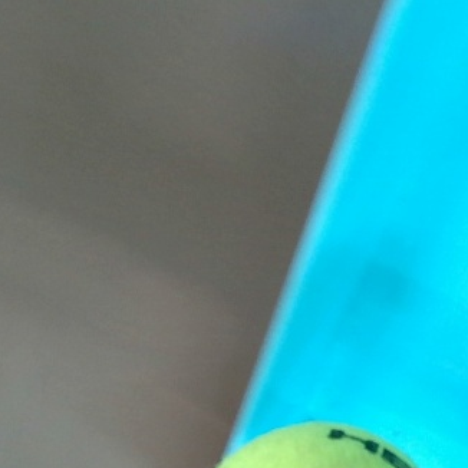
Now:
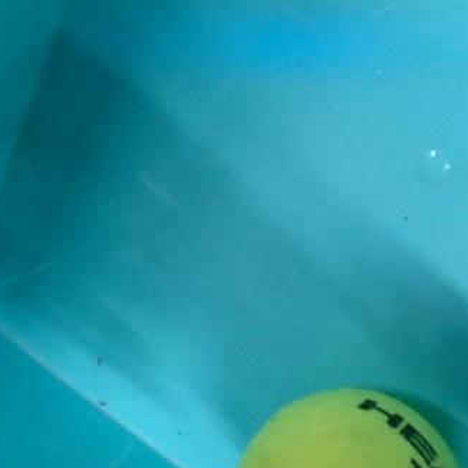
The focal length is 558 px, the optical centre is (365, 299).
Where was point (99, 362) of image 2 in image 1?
[414, 435]
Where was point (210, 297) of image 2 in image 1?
out of view
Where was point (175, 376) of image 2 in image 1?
[464, 436]
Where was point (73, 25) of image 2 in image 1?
[399, 267]
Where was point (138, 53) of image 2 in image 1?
[437, 275]
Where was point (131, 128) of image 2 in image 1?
[434, 311]
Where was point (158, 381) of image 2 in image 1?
[452, 440]
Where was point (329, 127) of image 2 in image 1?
out of view
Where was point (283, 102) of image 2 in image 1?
out of view
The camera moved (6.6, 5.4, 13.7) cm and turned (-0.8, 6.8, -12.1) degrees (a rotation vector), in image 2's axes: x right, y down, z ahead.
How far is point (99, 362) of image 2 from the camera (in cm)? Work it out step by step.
In image 1: (414, 435)
Lens distortion: small
Corrected for the turn = (414, 435) rotated by (0.8, -6.8, 12.1) degrees = (319, 427)
Parallax in x = 319 - 99 = 220 px
Pixels from centre = 319 - 365 = -46 px
Depth = (focal length * move right - pixels from centre * move ahead) / parallax = (558 * 6.6 - (-46) * 13.7) / 220 = (3682.8 - (-630.2)) / 220 = 4313 / 220 = 19.6 cm
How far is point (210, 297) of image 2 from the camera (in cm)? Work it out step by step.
In image 1: out of view, so can't triangulate
Depth: about 17.3 cm
